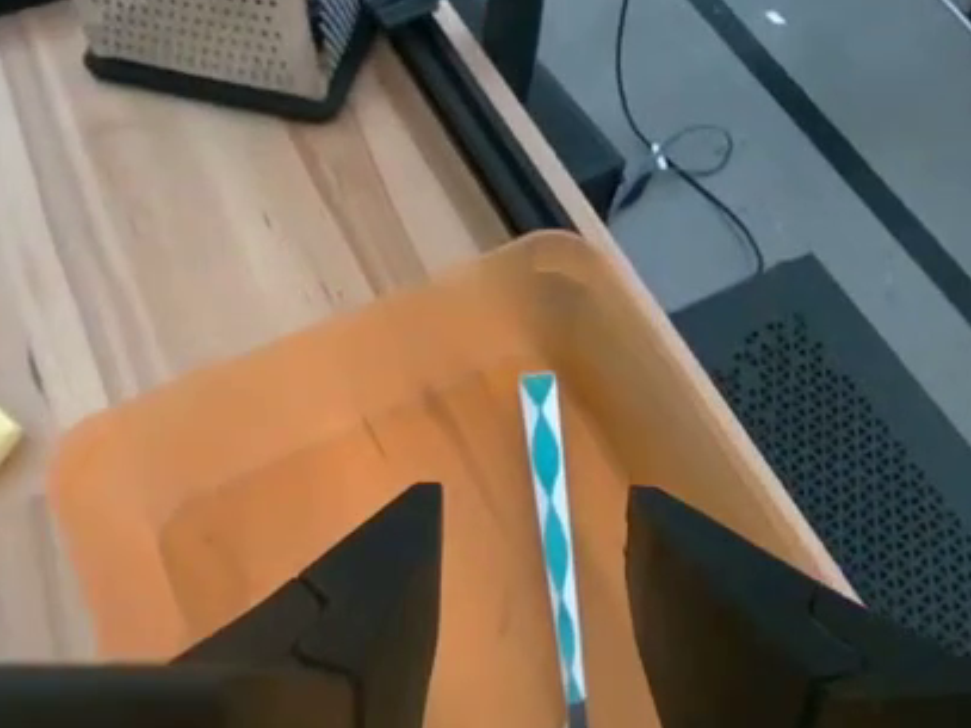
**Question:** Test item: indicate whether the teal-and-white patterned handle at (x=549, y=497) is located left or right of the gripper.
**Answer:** Right.

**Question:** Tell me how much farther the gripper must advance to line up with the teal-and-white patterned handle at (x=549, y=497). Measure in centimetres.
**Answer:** 15.3 cm.

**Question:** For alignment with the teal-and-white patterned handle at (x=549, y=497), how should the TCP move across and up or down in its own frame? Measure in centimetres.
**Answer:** 1.7 cm right; 8.2 cm down.

